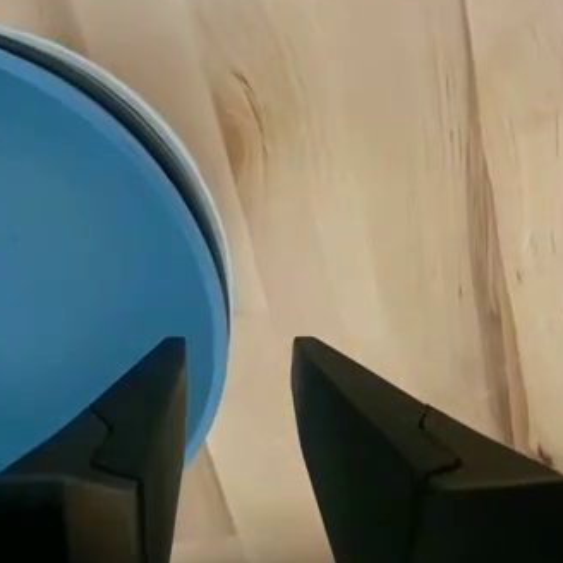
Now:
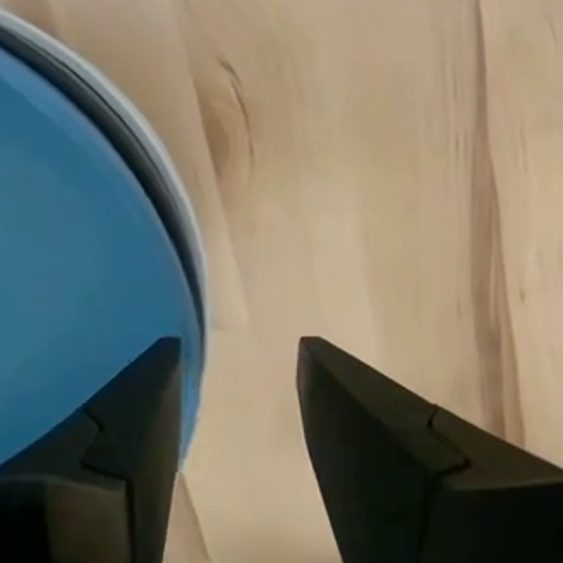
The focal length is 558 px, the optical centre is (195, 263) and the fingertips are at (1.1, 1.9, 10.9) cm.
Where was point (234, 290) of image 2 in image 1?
[252, 280]
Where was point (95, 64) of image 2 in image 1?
[124, 80]
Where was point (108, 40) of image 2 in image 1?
[134, 57]
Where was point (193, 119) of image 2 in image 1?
[211, 127]
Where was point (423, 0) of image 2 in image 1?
[414, 6]
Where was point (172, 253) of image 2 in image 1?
[203, 247]
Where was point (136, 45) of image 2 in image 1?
[158, 60]
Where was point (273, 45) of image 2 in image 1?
[281, 56]
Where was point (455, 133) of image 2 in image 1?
[449, 126]
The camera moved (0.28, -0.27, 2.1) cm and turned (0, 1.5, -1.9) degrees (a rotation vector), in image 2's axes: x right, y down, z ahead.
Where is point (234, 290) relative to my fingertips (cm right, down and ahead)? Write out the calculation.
Match in image 1: (252, 280)
Lens distortion: small
With the camera's turn undone = (252, 280) rotated by (0, -1.5, 1.9) degrees = (237, 282)
Parallax in y = 282 − 290 = -8 px, too small to triangulate
Estimated depth ≈ 22.2 cm
Right of the camera = (x − centre x) × depth / focal length = (234 − 195) × 22.2 / 558 = 1.6 cm
Down from the camera = (y − centre y) × depth / focal length = (290 − 263) × 22.2 / 558 = 1.1 cm
Offset = (right, down, depth) − fingertips = (1.6, 1.1, 22.2) − (1.1, 1.9, 10.9) = (0.5, -0.8, 11.3) cm
Is that point where the fingertips would close? no
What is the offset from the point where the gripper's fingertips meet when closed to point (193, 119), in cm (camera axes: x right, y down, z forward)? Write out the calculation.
Match in image 1: (211, 127)
Lens distortion: small
With the camera's turn undone = (211, 127) rotated by (0, -1.5, 1.9) degrees = (201, 127)
Parallax in x = 201 − 193 = 8 px, too small to triangulate
Estimated depth ≈ 19.6 cm
Right of the camera = (x − centre x) × depth / focal length = (193 − 195) × 19.6 / 558 = -0.1 cm
Down from the camera = (y − centre y) × depth / focal length = (119 − 263) × 19.6 / 558 = -5.1 cm
Offset = (right, down, depth) − fingertips = (-0.1, -5.1, 19.6) − (1.1, 1.9, 10.9) = (-1.2, -7.0, 8.7) cm
Is that point where the fingertips would close? no
